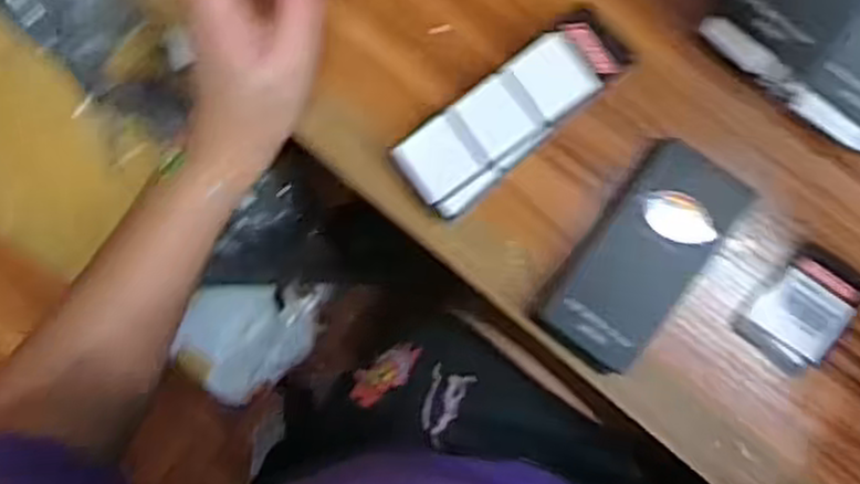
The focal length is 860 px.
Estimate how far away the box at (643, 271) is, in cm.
42.6
